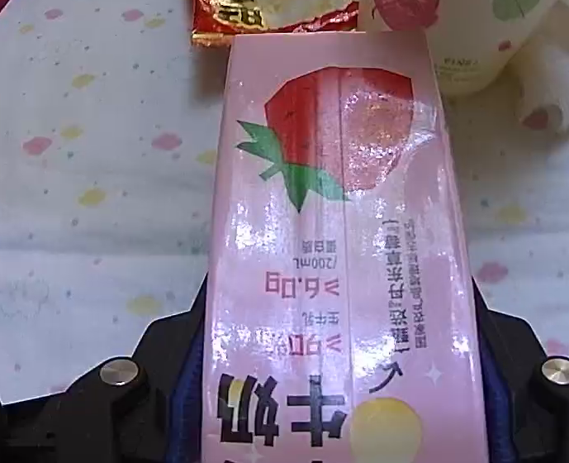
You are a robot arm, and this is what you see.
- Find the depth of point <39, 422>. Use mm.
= 77
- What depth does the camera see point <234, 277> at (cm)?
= 9.2
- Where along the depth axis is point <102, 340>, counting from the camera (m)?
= 0.130
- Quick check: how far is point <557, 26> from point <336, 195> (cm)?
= 9.6
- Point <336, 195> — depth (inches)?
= 3.8
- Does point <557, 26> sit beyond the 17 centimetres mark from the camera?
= No.
